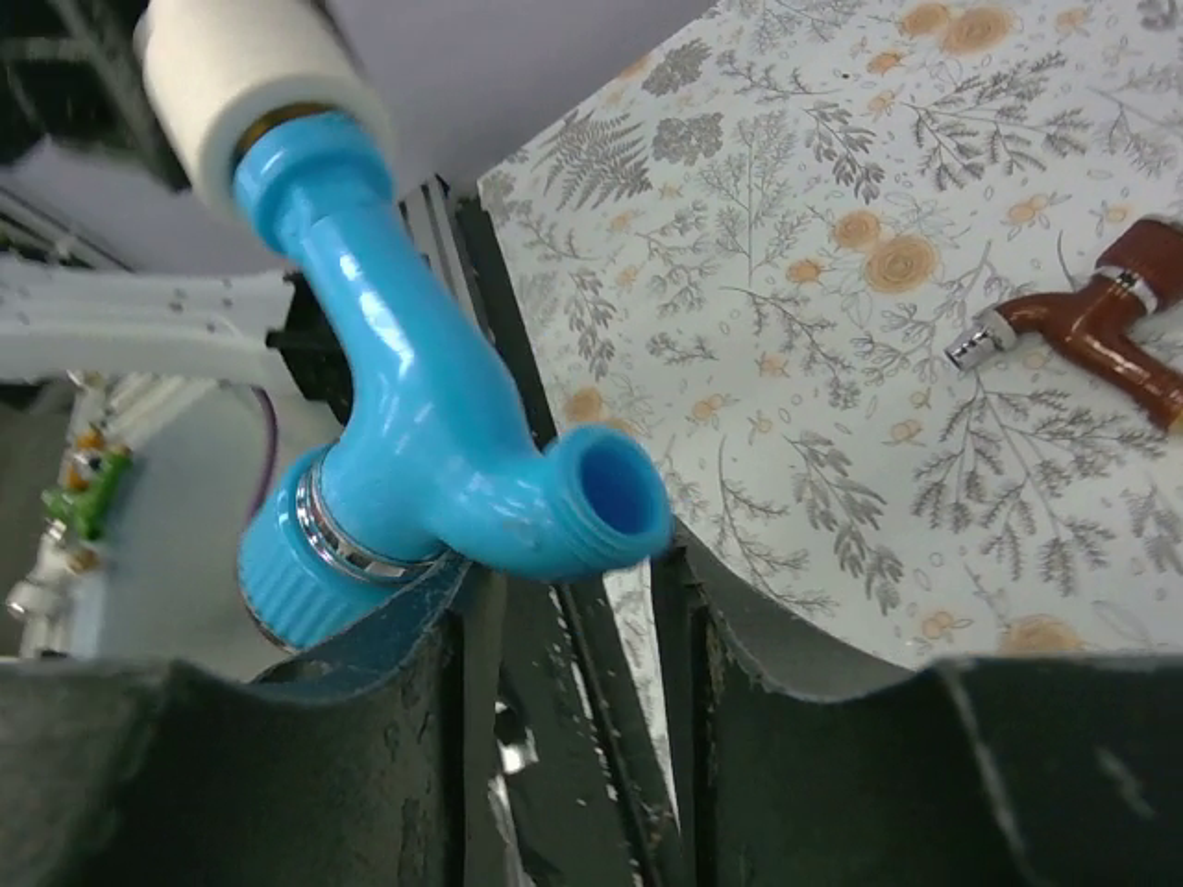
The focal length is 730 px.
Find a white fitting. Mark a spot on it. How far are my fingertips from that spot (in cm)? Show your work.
Where the fingertips would meet: at (578, 531), depth ≈ 14.9 cm
White fitting: at (228, 63), depth ≈ 12.2 cm
Forward = object depth - fingertip depth = 12.2 - 14.9 = -2.7 cm
Right of the fingertips ≈ -5.9 cm
Down from the fingertips ≈ -8.3 cm
Total distance = sqrt(forward^2 + right^2 + down^2) = sqrt((-2.7)^2 + (-5.9)^2 + (-8.3)^2) = 10.5 cm
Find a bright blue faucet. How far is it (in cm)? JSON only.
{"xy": [433, 472], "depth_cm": 10.9}
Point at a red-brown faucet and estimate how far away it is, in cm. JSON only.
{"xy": [1135, 281], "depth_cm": 31.4}
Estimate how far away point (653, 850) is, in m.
0.340
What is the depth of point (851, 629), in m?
0.339
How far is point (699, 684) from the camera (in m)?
0.090
